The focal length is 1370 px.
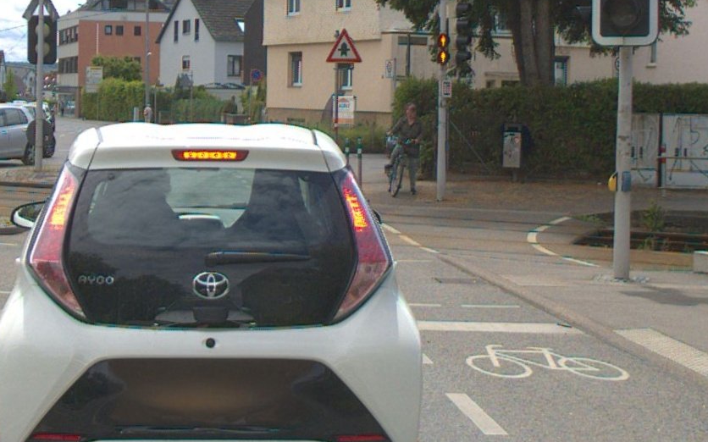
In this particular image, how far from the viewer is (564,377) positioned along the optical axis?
8629 millimetres

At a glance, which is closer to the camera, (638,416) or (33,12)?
(638,416)

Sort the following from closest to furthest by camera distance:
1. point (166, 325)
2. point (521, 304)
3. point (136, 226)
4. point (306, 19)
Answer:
1. point (166, 325)
2. point (136, 226)
3. point (521, 304)
4. point (306, 19)

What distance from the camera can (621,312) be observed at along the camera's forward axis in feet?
37.0

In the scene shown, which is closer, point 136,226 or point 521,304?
point 136,226

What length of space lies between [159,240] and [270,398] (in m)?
0.70

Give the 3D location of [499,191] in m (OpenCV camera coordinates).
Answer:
(2.76, -0.55, 26.74)

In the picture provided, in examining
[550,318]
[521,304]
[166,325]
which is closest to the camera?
[166,325]

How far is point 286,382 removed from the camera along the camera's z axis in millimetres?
5044

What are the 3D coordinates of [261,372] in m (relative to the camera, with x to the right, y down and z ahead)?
(-0.34, 0.52, 5.04)

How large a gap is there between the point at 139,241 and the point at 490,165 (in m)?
25.4

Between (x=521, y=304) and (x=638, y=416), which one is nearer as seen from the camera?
(x=638, y=416)

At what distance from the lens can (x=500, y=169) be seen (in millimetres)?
28714

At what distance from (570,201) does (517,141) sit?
3.27m

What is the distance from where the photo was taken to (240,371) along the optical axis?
4888mm

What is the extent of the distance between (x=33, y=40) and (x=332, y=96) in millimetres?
25352

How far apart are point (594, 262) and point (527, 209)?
704 cm

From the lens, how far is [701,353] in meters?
9.49

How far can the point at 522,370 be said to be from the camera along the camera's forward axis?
8.80 metres

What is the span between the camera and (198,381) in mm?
5095

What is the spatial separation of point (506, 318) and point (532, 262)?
5100mm

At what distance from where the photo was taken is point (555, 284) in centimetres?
1347

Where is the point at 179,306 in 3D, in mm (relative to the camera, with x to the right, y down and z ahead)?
(-625, 291, 4899)
